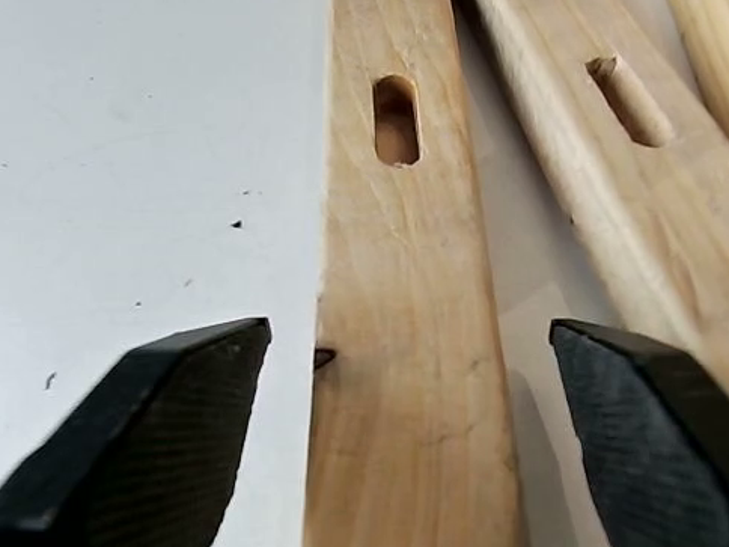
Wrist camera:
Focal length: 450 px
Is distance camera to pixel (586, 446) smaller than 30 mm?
No
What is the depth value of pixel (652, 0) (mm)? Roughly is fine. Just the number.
166
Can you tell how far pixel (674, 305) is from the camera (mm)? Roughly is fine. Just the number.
84
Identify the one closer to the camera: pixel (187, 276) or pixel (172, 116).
pixel (187, 276)
